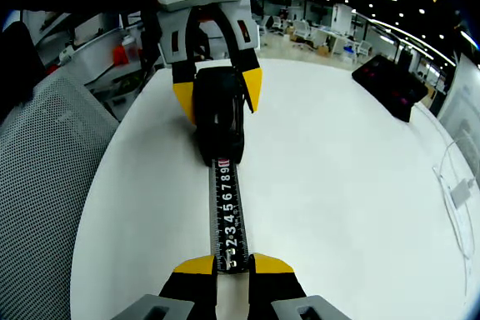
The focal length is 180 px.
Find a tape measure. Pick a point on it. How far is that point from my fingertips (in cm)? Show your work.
Where the fingertips would meet: pixel (238, 247), depth ≈ 12.5 cm
Tape measure: pixel (228, 235), depth ≈ 12.5 cm
Forward = object depth − fingertip depth = 12.5 − 12.5 = 0.0 cm
Right of the fingertips ≈ -0.7 cm
Down from the fingertips ≈ -1.1 cm
Total distance = √(forward² + right² + down²) = √(0.0² + (-0.7)² + (-1.1)²) = 1.3 cm
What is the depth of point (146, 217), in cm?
14.5
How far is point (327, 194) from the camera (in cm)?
15.5
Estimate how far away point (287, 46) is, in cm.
301.7
